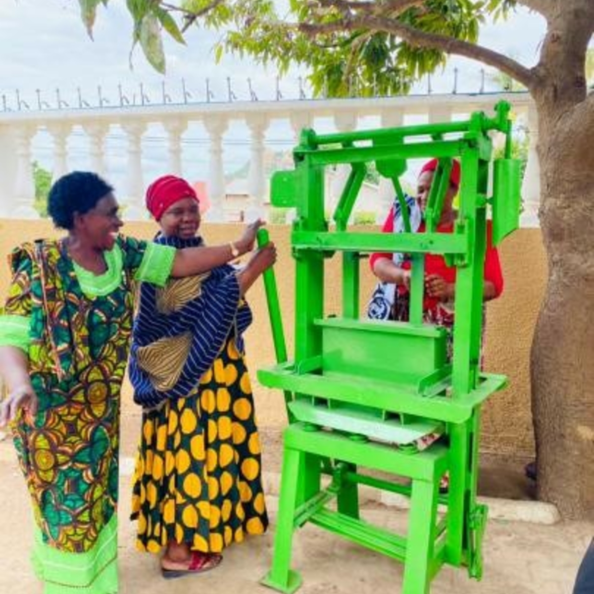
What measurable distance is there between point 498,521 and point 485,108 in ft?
6.42

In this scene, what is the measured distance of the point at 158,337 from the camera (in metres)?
2.25

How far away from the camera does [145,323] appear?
2.25m

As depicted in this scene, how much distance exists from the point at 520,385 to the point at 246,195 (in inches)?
71.3

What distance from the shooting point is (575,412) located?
8.47 feet

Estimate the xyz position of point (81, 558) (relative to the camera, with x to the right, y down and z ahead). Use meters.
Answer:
(-0.70, 0.85, 2.04)

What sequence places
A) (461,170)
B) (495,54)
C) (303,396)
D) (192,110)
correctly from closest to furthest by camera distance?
(461,170) → (303,396) → (495,54) → (192,110)

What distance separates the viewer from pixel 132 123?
3.64 m

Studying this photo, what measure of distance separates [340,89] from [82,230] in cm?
267

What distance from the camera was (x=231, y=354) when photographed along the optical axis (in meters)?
2.31

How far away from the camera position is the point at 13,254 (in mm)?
1880

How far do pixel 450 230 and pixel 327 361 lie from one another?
773mm

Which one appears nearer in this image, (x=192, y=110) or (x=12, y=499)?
(x=12, y=499)

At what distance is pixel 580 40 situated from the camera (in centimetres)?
250

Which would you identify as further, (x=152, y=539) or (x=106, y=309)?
(x=152, y=539)

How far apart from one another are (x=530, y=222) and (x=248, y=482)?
1894 mm

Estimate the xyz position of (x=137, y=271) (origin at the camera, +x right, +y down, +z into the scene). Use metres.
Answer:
(-0.52, -0.08, 2.05)

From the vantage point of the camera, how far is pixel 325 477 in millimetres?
3039

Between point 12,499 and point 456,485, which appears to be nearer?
point 456,485

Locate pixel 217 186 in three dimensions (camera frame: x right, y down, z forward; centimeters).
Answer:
(-45, -63, 360)

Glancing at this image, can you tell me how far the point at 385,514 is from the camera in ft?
9.00

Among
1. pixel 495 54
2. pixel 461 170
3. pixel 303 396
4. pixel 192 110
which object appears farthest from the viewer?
pixel 192 110

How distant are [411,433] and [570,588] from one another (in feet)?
3.09
